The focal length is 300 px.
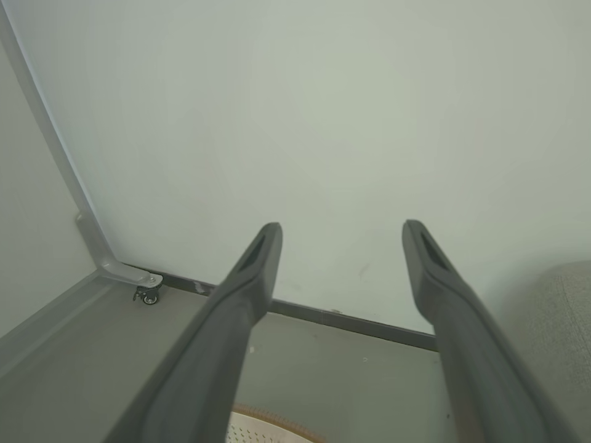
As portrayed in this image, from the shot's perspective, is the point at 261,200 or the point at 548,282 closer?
the point at 548,282

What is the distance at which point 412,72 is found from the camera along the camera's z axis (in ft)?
1.240

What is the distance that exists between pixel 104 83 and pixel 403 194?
61.6 cm

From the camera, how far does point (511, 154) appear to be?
0.371m

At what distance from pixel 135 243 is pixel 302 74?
683 millimetres

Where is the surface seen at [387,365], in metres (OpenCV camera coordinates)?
(0.194, 0.304, 0.619)

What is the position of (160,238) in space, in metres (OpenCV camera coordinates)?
(-0.346, 0.043, 0.818)

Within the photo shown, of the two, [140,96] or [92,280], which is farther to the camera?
[92,280]

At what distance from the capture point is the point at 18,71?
656mm

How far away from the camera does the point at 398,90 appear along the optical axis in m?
0.397

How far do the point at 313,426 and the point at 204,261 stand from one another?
45.3 centimetres

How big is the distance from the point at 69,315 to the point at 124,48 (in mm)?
685

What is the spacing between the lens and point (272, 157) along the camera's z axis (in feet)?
1.788

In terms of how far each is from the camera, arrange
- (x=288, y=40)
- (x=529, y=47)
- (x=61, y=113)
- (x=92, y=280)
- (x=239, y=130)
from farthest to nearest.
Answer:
(x=92, y=280)
(x=61, y=113)
(x=239, y=130)
(x=288, y=40)
(x=529, y=47)

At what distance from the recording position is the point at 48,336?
78.8cm

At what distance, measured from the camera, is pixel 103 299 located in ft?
2.951

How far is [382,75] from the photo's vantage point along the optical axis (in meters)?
0.397

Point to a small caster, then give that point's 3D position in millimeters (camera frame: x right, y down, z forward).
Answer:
(147, 294), at (-394, 195, 846)
